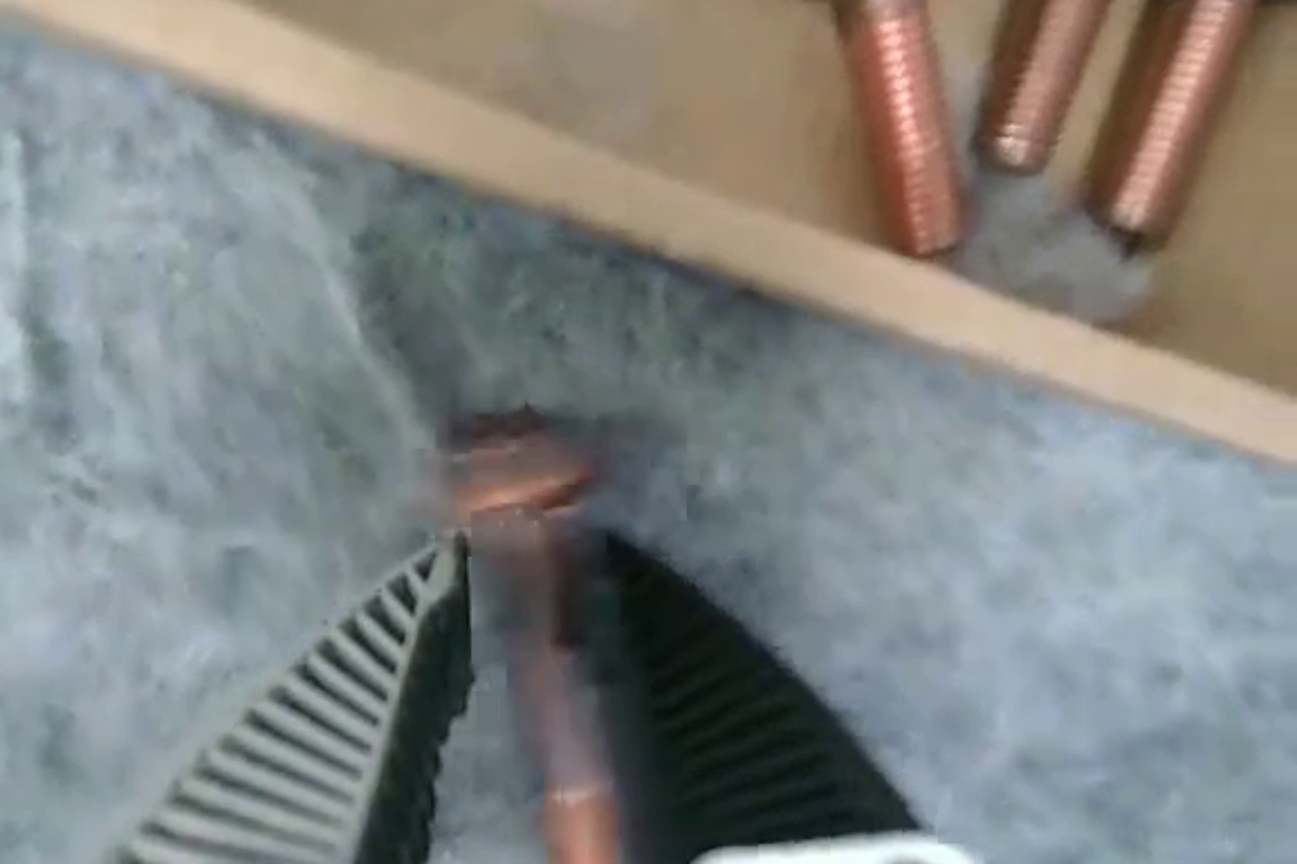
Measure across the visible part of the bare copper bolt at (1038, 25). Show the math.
Actual span ≈ 1.1 cm
Edges: (1007, 13), (1090, 47)
Span in the image = √((1090 − 1007)² + (47 − 13)²) = 90 px
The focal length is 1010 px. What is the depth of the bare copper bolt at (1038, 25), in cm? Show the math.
Depth = focal length × actual span ÷ span in the image = 1010 × 1.1 ÷ 90 = 12.3 cm
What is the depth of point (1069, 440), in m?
0.141
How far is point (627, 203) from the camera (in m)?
0.087
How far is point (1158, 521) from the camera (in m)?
0.145
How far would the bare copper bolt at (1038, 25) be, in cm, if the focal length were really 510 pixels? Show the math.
Depth = focal length × actual span ÷ span in the image = 510 × 1.1 ÷ 90 = 6.2 cm
